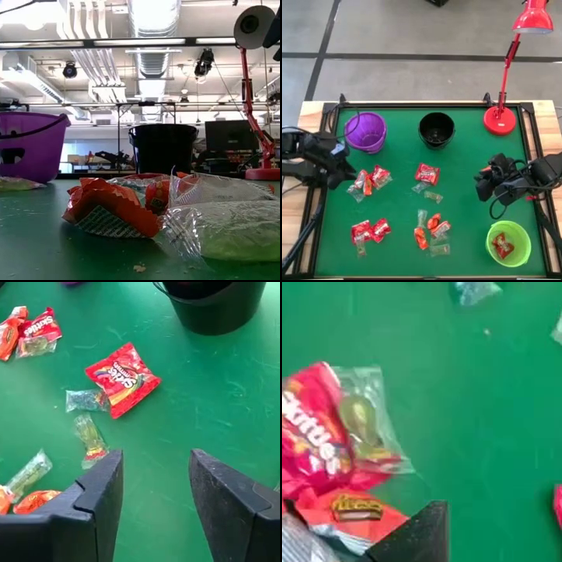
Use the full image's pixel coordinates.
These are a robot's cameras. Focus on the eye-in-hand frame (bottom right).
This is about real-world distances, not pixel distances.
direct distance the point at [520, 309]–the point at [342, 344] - 15.8 cm
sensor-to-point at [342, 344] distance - 28.7 cm
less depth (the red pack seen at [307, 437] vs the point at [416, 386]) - the red pack seen at [307, 437]
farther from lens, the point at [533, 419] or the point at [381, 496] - the point at [533, 419]
